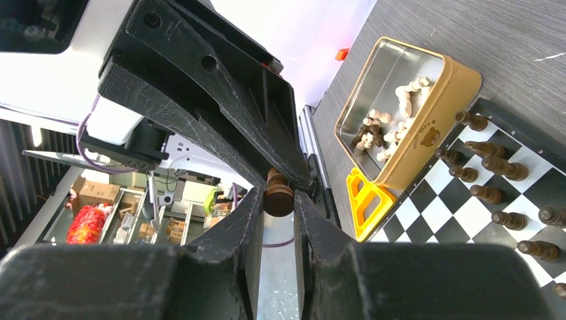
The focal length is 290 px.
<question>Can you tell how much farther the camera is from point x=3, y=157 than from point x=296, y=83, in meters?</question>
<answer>I'd say 2.01 m.</answer>
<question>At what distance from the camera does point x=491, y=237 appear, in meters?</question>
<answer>Point x=491, y=237 sits about 0.27 m away.</answer>
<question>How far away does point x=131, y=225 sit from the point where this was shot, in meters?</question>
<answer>3.64 m from the camera.</answer>
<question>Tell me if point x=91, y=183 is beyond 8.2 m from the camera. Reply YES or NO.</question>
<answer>NO</answer>
